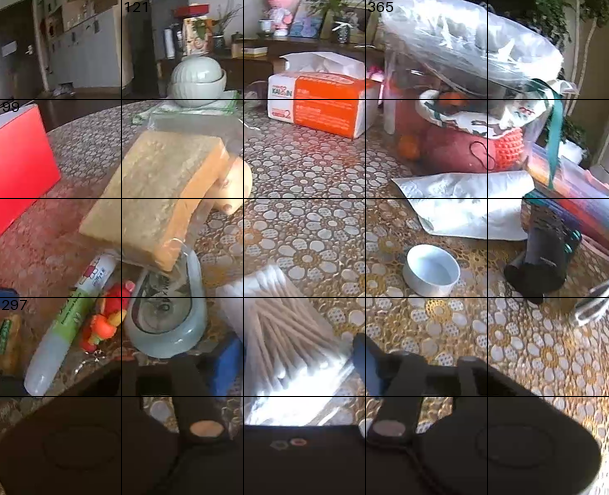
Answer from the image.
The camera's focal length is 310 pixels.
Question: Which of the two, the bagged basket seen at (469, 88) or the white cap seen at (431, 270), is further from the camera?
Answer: The bagged basket

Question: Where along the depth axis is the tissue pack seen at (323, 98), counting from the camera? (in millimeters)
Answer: 350 millimeters

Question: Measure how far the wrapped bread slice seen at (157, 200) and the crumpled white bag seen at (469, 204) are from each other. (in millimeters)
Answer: 252 millimeters

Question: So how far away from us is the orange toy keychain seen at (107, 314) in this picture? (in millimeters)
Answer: 140 millimeters

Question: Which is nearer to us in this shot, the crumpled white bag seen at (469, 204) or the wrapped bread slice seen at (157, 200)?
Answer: The wrapped bread slice

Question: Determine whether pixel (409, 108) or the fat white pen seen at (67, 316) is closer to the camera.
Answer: The fat white pen seen at (67, 316)

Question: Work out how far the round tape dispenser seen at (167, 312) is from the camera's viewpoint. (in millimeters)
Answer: 158 millimeters

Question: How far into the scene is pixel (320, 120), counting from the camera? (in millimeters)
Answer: 370 millimeters

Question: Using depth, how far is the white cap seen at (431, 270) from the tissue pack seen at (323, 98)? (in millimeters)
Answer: 256 millimeters

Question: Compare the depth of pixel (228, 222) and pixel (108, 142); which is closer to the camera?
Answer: Pixel (228, 222)

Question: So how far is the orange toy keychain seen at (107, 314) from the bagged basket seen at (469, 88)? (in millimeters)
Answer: 356 millimeters

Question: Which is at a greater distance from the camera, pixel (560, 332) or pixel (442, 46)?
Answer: Pixel (442, 46)

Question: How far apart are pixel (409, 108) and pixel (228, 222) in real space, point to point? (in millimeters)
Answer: 242 millimeters

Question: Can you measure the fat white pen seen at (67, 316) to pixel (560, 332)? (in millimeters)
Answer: 347 millimeters

